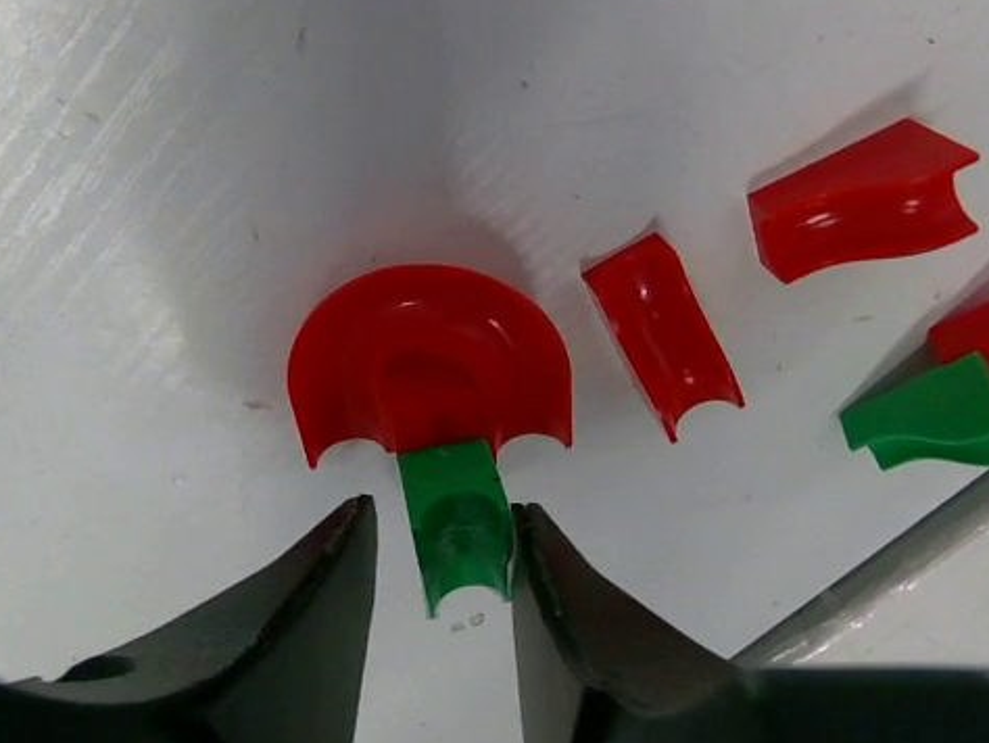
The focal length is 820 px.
Q1. If the bigger red block seen at (862,199) were nudged slightly to the right from the camera's view, would the bigger red block seen at (862,199) and the green stub end up further apart or closer together? Format: JSON
A1. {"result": "further apart"}

Q2. A scanner reads this picture one horizontal line at a time, beginning with the top line. Which of the green stub or the red arch does it reach first? Format: JSON
A2. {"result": "the red arch"}

Q3. Hauling the green stub over to the bigger red block seen at (862,199), which side of the green stub is the trailing side, left or right? Format: JSON
A3. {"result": "left"}

